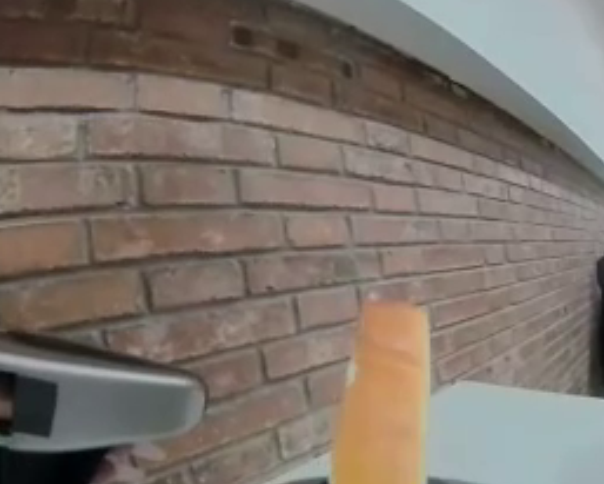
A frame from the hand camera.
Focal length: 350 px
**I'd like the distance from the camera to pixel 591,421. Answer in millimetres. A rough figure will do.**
354 mm

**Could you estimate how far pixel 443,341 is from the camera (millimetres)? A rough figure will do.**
642 mm

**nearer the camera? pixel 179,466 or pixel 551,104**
pixel 179,466

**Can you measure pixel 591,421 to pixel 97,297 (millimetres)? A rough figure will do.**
658 mm

